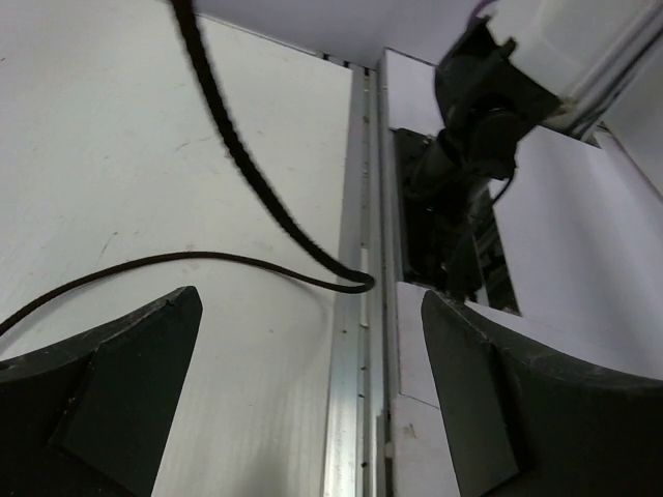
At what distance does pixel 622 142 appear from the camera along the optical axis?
2.132ft

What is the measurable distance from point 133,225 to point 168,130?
0.106 meters

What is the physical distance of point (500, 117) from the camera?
27.4cm

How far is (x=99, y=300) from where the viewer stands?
0.236 m

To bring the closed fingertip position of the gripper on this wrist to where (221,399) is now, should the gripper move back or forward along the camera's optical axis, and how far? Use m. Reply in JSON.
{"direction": "forward", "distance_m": 0.075}

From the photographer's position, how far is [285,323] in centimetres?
26.6

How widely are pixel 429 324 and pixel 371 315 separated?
158 millimetres

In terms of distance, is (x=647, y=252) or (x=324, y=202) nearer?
(x=324, y=202)

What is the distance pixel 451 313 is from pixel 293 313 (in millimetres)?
168

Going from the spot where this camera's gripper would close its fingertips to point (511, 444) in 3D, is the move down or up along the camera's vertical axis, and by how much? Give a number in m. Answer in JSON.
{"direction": "down", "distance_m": 0.021}

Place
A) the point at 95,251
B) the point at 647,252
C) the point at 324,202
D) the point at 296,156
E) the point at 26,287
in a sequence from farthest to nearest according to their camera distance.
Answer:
the point at 647,252 > the point at 296,156 > the point at 324,202 > the point at 95,251 > the point at 26,287

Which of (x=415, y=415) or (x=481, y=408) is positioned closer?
(x=481, y=408)

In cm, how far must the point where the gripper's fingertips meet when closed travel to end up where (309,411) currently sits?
11.6

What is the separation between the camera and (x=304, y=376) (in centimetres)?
24.8

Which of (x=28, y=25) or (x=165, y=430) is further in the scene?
(x=28, y=25)

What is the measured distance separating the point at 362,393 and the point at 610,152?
0.611m

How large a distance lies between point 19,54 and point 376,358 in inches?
15.01

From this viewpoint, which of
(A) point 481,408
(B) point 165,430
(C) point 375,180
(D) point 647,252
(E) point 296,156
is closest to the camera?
(A) point 481,408

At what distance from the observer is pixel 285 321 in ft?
0.876

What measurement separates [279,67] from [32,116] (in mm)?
252

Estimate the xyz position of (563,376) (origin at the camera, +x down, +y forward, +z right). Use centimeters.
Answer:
(2.1, 6.9, 4.1)

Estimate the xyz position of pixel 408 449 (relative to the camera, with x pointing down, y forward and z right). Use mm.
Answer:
(117, 240, 50)

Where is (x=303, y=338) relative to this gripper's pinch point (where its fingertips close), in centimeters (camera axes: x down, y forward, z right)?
(3.9, 11.5, -0.8)

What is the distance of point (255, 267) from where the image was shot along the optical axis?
11.22 inches

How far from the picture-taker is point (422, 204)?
0.374 meters

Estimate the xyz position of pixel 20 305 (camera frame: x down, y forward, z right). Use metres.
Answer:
(0.029, 0.220, -0.166)

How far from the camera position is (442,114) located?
0.309 meters
